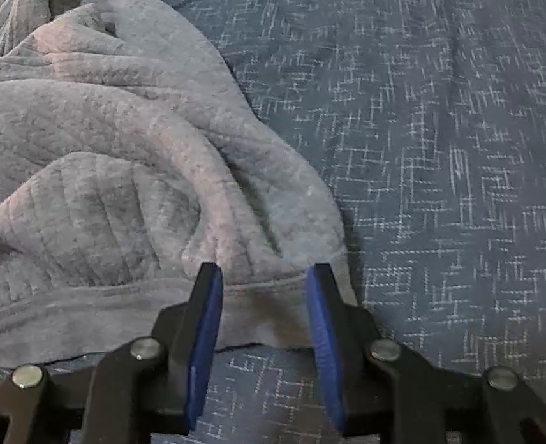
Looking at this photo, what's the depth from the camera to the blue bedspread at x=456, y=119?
8.2 inches
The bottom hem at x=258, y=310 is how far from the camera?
6.3 inches
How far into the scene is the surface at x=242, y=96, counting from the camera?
9.1 inches
